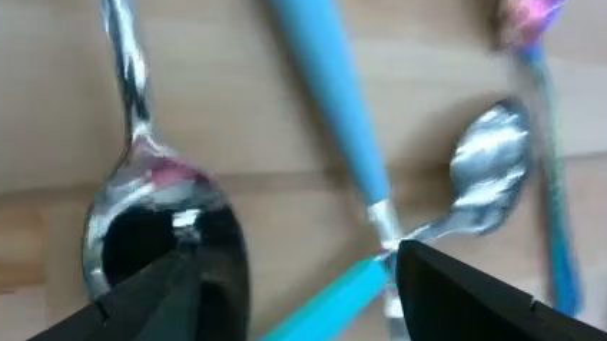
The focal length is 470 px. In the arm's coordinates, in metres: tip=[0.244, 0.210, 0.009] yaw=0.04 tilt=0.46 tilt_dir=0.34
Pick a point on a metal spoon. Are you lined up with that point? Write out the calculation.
Metal spoon: pixel (159, 227)
Going straight down, the gripper lands at: (260, 231)
Gap right in the image ≈ -0.030 m
Gap up in the image ≈ 0.008 m
Image right, in the arm's axes = (cos(yaw), sin(yaw)) = (cos(0.04), sin(0.04)) = (0.999, 0.040)
Image up, in the arm's axes = (-sin(yaw), cos(yaw)) = (-0.040, 0.999)
Move = gap right · image right + gap up · image up = -0.030 · (0.999, 0.040) + 0.008 · (-0.040, 0.999) = (-0.030, 0.007) m
Target = tip + move = (0.244, 0.210) + (-0.030, 0.007) = (0.214, 0.217) m
Distance to move = √((-0.030)² + 0.007²) = 0.031 m
Lined up (within 0.02 m)? 0.031 ≥ 0.02, so no
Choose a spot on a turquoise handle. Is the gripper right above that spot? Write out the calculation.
Turquoise handle: pixel (301, 337)
Going straight down, the gripper lands at: (260, 231)
Gap right in the image ≈ 0.006 m
Gap up in the image ≈ -0.026 m
Image right, in the arm's axes = (cos(yaw), sin(yaw)) = (cos(0.04), sin(0.04)) = (0.999, 0.040)
Image up, in the arm's axes = (-sin(yaw), cos(yaw)) = (-0.040, 0.999)
Move = gap right · image right + gap up · image up = 0.006 · (0.999, 0.040) + (-0.026) · (-0.040, 0.999) = (0.007, -0.026) m
Target = tip + move = (0.244, 0.210) + (0.007, -0.026) = (0.251, 0.184) m
Distance to move = √(0.007² + (-0.026)²) = 0.027 m
Lined up (within 0.02 m)? 0.027 ≥ 0.02, so no
